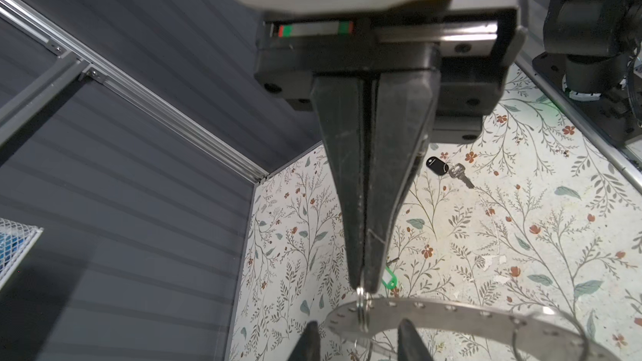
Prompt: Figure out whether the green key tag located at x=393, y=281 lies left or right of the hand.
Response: right

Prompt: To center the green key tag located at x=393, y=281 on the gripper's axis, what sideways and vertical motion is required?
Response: right 6.0 cm / down 20.9 cm

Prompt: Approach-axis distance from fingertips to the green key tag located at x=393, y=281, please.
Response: 23.0 cm

